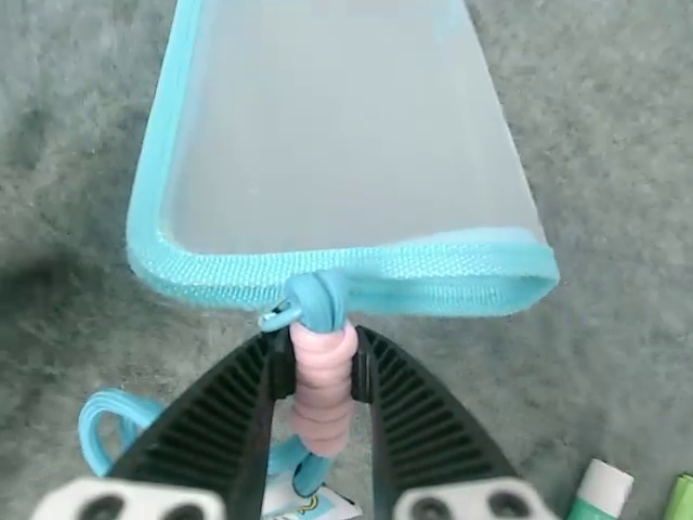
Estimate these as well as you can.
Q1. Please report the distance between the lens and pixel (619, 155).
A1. about 28.4 centimetres

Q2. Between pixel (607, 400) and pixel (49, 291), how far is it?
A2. about 28.7 centimetres

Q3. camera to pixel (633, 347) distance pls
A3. about 26.8 centimetres

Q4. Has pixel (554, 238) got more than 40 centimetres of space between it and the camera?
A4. no

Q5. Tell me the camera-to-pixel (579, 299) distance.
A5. about 26.7 centimetres

